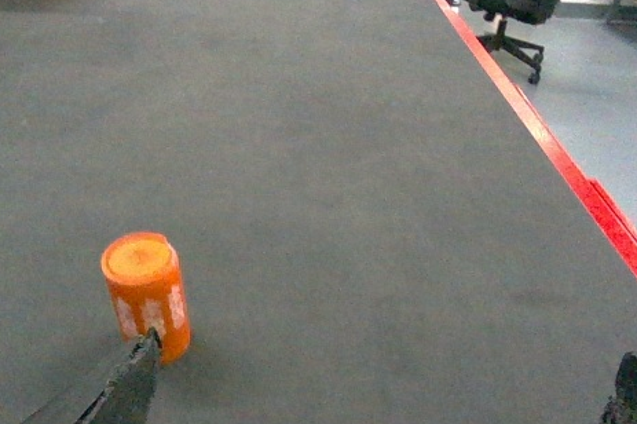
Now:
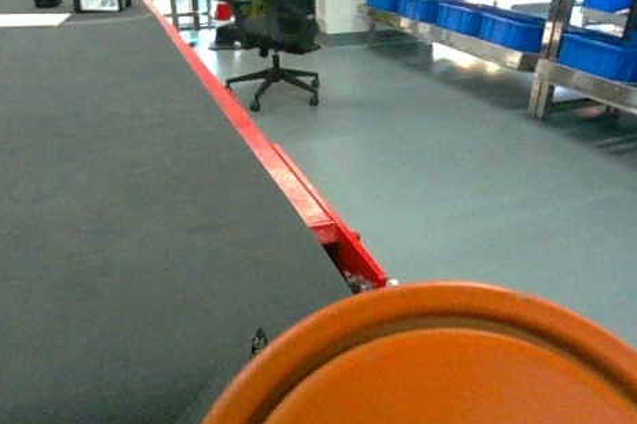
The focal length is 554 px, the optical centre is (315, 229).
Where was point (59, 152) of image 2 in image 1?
[343, 140]
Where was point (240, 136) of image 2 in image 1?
[548, 160]
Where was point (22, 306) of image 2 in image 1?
[335, 363]
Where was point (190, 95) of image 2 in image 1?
[475, 87]
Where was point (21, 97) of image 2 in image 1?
[293, 58]
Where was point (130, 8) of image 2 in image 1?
out of view
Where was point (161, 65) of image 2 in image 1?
[435, 40]
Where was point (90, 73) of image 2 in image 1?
[359, 39]
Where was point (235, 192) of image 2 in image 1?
[561, 246]
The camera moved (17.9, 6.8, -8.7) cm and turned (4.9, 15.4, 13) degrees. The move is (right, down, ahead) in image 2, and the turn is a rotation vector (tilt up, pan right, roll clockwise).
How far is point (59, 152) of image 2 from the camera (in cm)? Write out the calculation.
Match in image 1: (343, 140)
Lens distortion: small
With the camera's turn undone = (343, 140) rotated by (-4.9, -15.4, -13) degrees = (178, 199)
Disparity in x = 178 - 59 = 119 px
Pixels from centre = 178 - 315 = -137 px
Depth = (focal length * move right - pixels from centre * move ahead) / disparity = (554 * 17.9 - (-137) * (-8.7)) / 119 = (9916.6 - 1191.9) / 119 = 8724.7 / 119 = 73.3 cm
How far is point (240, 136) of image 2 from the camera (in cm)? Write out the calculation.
Match in image 1: (548, 160)
Lens distortion: small
With the camera's turn undone = (548, 160) rotated by (-4.9, -15.4, -13) degrees = (373, 180)
Disparity in x = 373 - 240 = 133 px
Pixels from centre = 373 - 315 = 58 px
Depth = (focal length * move right - pixels from centre * move ahead) / disparity = (554 * 17.9 - 58 * (-8.7)) / 133 = (9916.6 - (-504.6)) / 133 = 10421.2 / 133 = 78.4 cm
